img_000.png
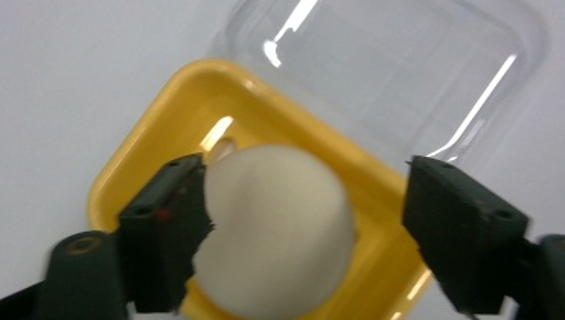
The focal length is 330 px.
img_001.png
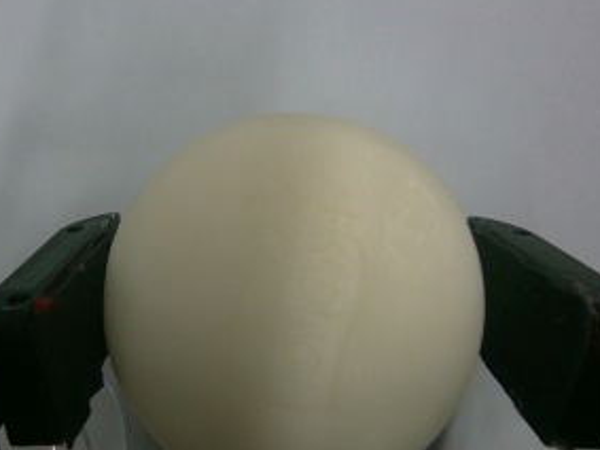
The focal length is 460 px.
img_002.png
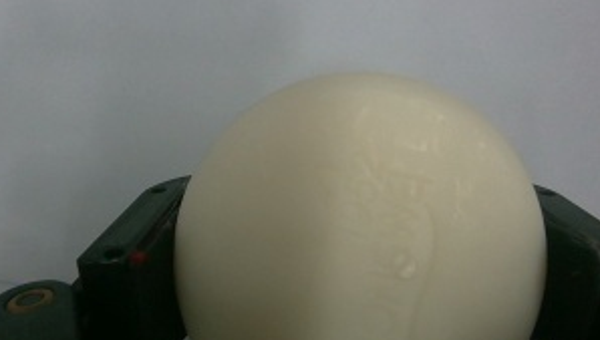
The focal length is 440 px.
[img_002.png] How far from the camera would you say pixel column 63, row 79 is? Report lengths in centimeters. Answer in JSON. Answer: {"answer_cm": 11}
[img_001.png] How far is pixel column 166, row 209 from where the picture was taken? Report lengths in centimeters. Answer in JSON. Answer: {"answer_cm": 7}
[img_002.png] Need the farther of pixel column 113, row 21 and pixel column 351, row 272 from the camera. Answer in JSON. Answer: {"answer": "pixel column 113, row 21"}
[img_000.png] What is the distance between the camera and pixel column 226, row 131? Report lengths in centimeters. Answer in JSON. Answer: {"answer_cm": 17}
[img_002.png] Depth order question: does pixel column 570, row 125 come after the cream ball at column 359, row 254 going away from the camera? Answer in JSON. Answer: {"answer": true}
